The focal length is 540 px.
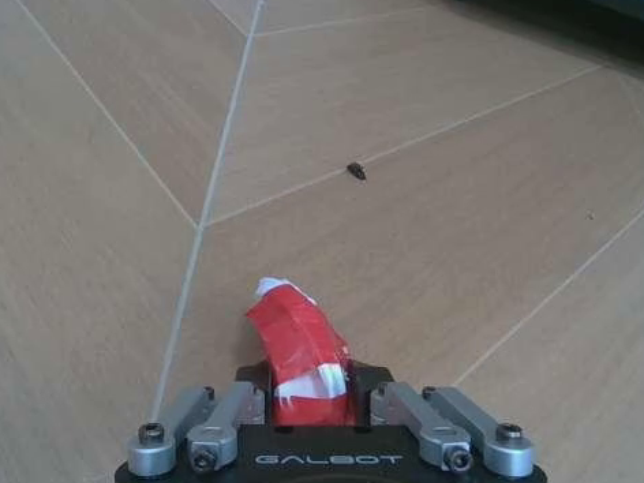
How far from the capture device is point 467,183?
15.29 inches

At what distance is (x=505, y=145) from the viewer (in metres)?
0.439

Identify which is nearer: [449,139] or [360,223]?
[360,223]

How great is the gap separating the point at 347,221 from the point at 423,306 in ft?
0.217

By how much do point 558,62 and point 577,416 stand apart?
0.418 m

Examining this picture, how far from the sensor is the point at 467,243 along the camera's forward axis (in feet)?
1.140

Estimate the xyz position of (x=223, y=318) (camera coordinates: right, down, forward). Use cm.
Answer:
(-4.7, 3.7, 24.9)

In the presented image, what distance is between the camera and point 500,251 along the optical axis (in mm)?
354

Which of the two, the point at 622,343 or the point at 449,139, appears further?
the point at 449,139

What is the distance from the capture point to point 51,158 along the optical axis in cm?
27.0

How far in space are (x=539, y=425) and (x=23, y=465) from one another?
0.240 metres

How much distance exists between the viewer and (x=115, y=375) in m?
0.214

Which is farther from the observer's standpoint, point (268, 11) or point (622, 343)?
point (268, 11)

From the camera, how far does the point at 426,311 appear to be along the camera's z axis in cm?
29.8

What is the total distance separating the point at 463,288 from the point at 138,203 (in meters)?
0.191

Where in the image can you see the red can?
[296, 354]

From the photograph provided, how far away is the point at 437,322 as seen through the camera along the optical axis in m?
0.296

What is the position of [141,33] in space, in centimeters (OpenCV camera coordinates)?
(-12.4, -14.3, 36.1)
